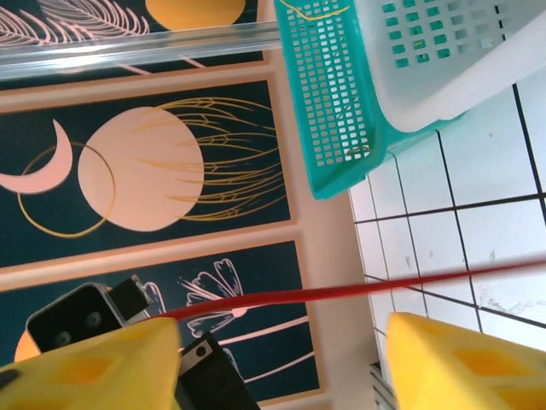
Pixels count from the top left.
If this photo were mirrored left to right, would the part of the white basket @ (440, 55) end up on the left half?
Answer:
Yes
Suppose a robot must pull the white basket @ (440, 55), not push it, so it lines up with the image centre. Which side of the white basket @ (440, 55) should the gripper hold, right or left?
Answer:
Left
